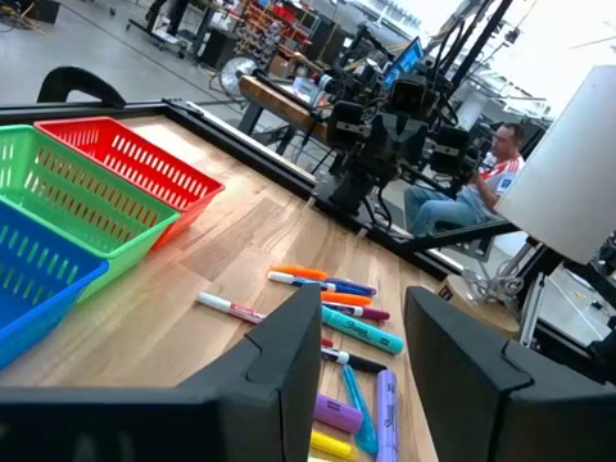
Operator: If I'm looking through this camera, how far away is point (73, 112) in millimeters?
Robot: 542mm.
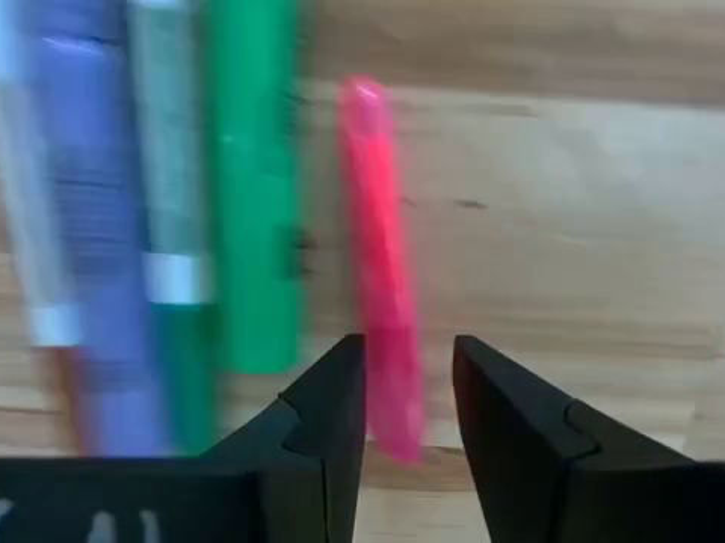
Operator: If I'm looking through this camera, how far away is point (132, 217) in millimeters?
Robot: 114mm.
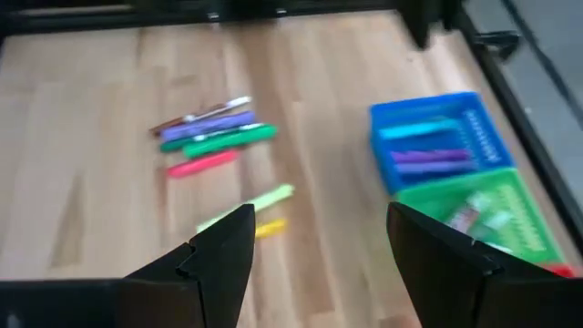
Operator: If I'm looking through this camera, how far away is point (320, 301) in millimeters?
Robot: 331mm.
